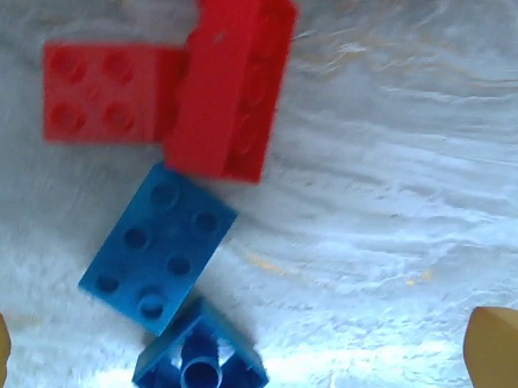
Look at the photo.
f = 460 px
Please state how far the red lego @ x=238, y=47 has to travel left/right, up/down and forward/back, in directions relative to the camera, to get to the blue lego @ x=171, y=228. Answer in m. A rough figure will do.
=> 0.02 metres to the left; 0.06 metres down; 0.01 metres forward
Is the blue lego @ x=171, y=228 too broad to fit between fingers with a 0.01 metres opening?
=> Yes
